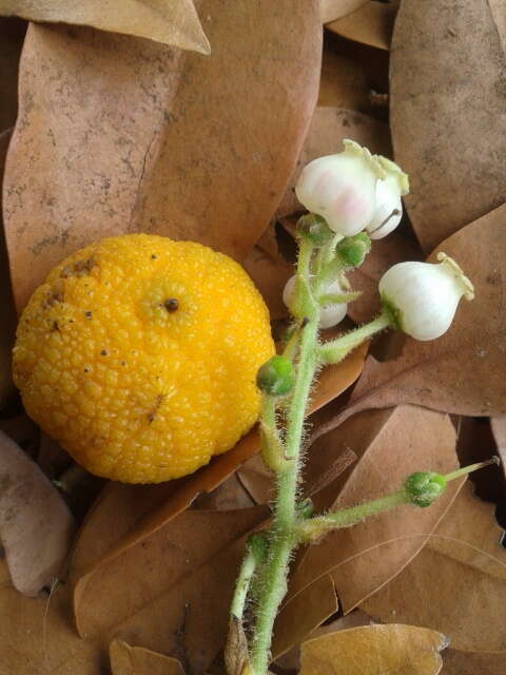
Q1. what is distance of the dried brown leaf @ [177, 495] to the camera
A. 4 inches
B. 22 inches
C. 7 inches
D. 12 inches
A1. A.

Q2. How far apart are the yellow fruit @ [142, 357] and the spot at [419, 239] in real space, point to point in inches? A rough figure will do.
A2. 1 inch

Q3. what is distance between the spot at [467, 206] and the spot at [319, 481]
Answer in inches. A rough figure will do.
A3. 1 inch

